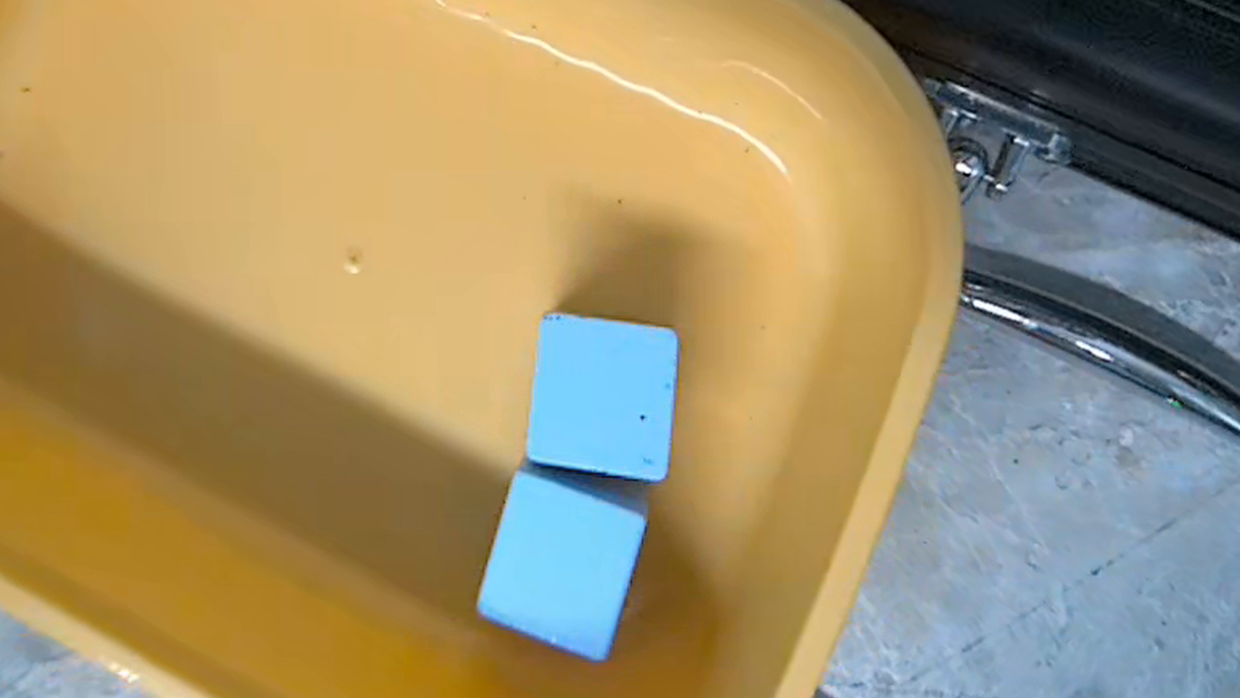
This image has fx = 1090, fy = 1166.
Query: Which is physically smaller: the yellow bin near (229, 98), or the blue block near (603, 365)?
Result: blue block
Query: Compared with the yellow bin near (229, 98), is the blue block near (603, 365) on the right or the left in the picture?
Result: right
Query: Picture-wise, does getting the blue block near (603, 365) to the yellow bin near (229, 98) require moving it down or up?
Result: up
